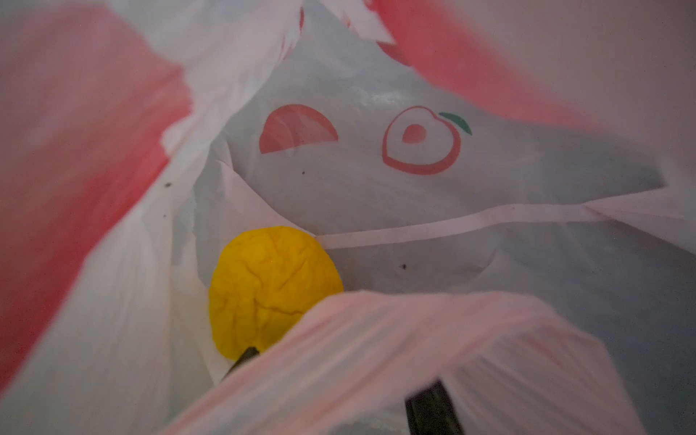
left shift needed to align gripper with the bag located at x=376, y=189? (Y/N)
N

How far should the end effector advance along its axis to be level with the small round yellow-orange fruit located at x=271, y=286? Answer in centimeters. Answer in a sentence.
The remaining forward travel before the fingers are even with the small round yellow-orange fruit located at x=271, y=286 is 2.4cm.

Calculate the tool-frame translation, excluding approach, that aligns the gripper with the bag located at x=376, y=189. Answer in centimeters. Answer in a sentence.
The sideways and vertical offset from the gripper's axis to the bag located at x=376, y=189 is 3.1cm right and 3.0cm up.

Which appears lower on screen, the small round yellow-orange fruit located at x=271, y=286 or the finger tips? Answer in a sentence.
The finger tips are lower in the photo.

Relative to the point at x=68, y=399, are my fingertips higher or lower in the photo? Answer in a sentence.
In the photo, the fingertips appear higher than the point at x=68, y=399.

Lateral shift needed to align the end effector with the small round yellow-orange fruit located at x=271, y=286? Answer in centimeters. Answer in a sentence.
Measured sideways from the fingers, the position of the small round yellow-orange fruit located at x=271, y=286 is 2.7cm left.

